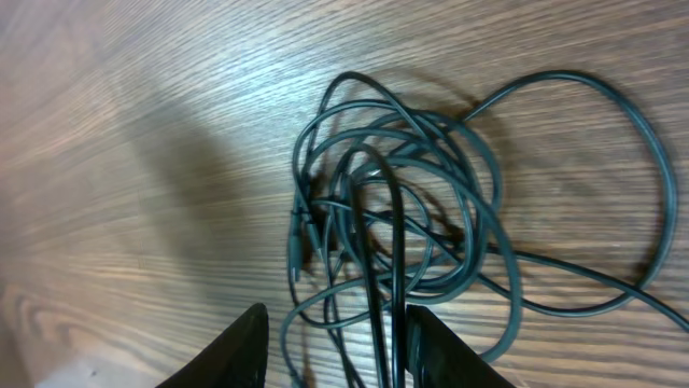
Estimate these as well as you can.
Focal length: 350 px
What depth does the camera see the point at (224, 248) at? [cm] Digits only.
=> 26.7
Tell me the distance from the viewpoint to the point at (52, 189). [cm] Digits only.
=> 40.6
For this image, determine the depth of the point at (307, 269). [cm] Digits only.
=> 22.7
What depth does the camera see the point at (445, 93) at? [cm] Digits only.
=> 15.7
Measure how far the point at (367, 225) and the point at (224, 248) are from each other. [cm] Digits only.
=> 12.9
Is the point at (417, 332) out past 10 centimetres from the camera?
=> no
